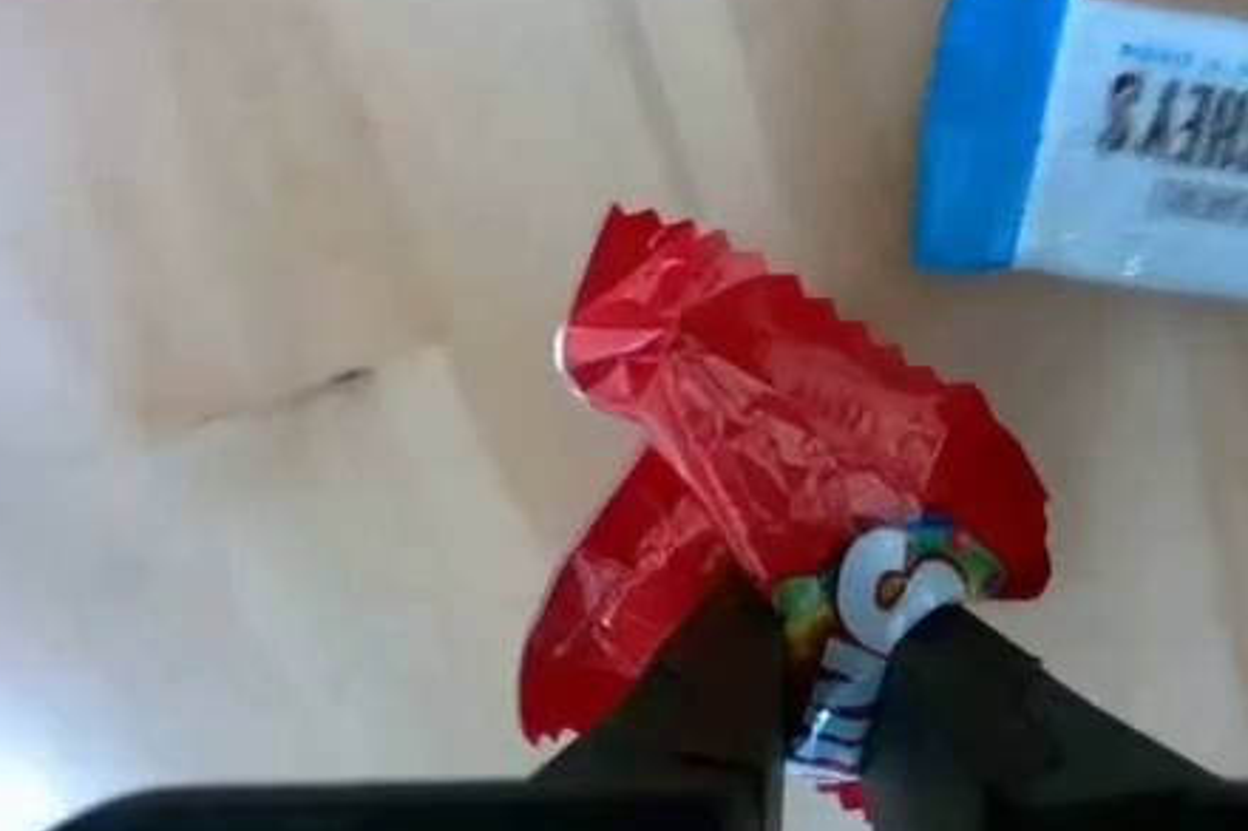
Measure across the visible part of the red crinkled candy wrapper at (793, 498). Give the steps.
Physical size ≈ 4.5 cm
Edges: (626, 479), (1046, 527)
Size in pixels = √((1046 - 626)² + (527 - 479)²) = 423 px
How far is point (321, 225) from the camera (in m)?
0.109
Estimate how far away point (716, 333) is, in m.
0.086
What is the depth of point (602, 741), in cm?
6.3
